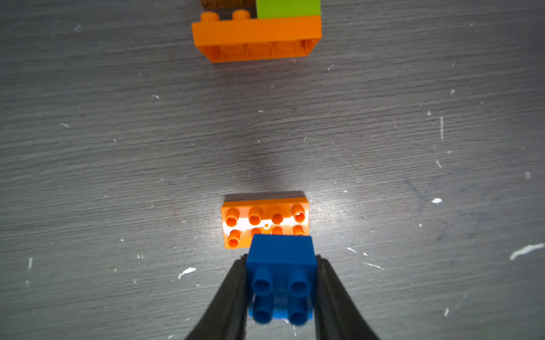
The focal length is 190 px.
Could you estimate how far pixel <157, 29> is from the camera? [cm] approximately 11.5 cm
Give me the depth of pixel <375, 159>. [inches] approximately 5.7 in
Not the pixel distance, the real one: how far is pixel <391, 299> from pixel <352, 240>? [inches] approximately 2.9 in
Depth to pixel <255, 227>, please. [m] approximately 0.133 m
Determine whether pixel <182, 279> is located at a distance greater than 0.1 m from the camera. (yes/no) yes
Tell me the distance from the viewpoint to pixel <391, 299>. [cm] approximately 17.5 cm
